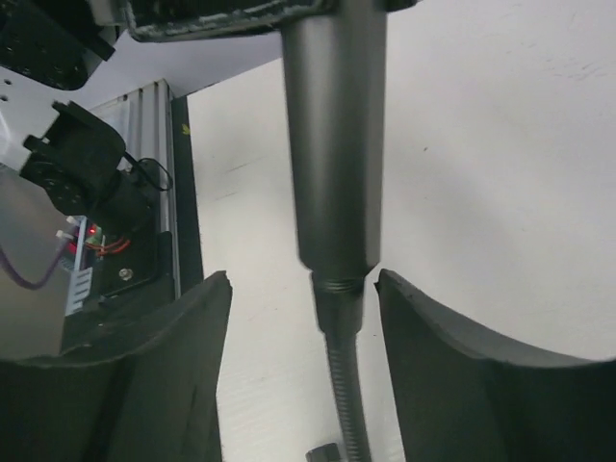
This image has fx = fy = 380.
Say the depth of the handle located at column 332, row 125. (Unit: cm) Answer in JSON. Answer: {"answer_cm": 10.8}
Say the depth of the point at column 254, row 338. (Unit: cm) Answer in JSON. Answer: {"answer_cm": 34.1}
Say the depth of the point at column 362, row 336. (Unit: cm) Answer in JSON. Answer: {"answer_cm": 31.7}
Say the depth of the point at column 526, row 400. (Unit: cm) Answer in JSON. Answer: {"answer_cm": 5.1}
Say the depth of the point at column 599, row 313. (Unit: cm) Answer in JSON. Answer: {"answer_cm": 28.0}
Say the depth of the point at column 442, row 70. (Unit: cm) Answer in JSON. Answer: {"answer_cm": 47.9}
